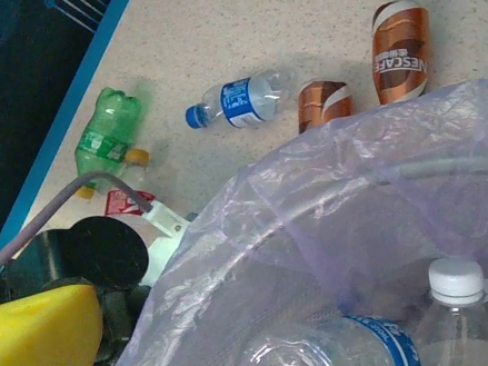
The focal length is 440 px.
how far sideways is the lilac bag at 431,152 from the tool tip 1.8 in right.
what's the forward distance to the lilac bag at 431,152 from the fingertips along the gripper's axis 2.4 in.
